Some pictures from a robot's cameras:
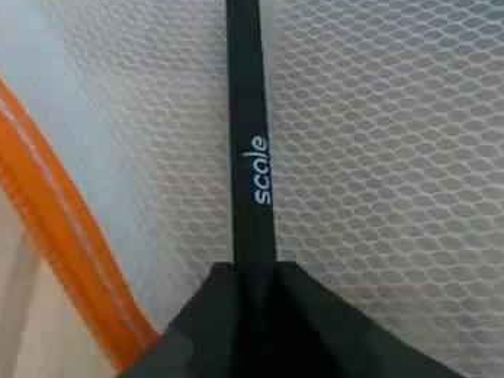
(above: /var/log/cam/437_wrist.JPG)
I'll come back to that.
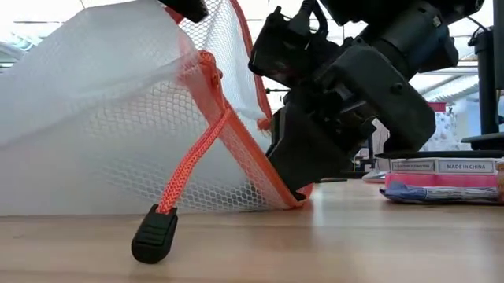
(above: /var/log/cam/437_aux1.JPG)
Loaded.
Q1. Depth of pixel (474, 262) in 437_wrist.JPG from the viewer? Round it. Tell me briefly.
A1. 11 centimetres from the camera.

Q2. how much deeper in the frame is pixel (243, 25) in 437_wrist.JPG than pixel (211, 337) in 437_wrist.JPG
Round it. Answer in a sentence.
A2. Pixel (243, 25) in 437_wrist.JPG is 6 centimetres farther back.

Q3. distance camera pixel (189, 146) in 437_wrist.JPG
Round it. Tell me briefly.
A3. Approximately 12 centimetres.

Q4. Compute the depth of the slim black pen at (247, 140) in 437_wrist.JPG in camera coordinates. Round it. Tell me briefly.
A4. Approximately 11 centimetres.

